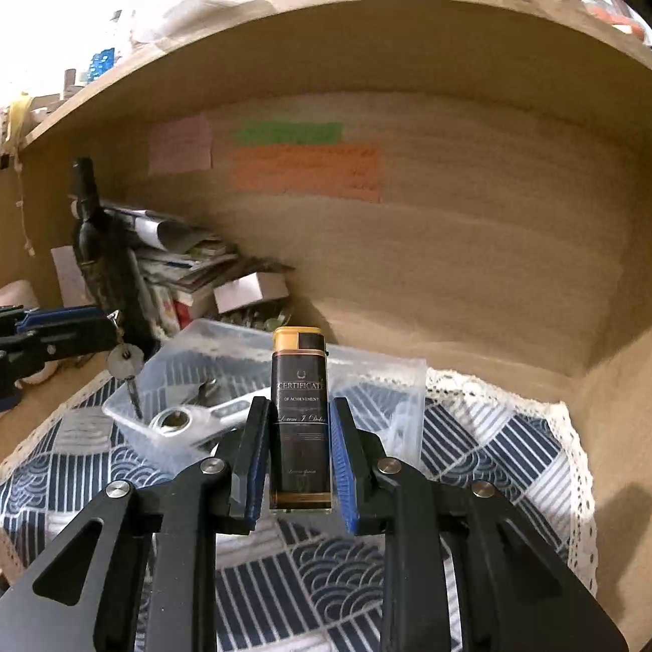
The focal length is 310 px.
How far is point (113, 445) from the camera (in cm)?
26.8
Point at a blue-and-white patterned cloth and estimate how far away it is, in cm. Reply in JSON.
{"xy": [292, 587], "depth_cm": 16.8}
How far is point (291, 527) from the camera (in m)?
0.21
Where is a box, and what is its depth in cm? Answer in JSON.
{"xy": [261, 286], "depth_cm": 36.8}
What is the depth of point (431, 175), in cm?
27.2
